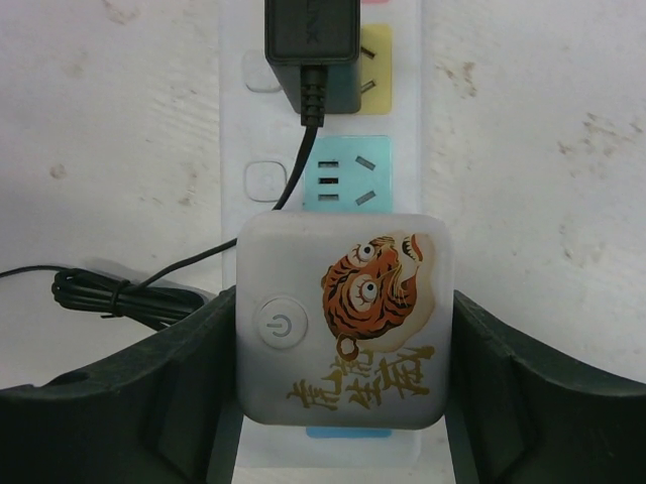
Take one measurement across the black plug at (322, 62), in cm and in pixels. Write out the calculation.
Actual size: about 2.4 cm
Edge pixels: (270, 63), (359, 62)
Size in the image = sqrt((359 - 270)^2 + (63 - 62)^2) = 89 px
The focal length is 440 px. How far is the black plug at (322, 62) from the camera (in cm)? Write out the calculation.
Distance = focal length * actual size / size in the image = 440 * 2.4 / 89 = 11.9 cm
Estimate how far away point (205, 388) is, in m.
0.097
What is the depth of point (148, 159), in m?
0.198
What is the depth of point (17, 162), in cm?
19.8
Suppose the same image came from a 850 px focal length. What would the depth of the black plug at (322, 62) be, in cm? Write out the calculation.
Distance = focal length * actual size / size in the image = 850 * 2.4 / 89 = 22.9 cm
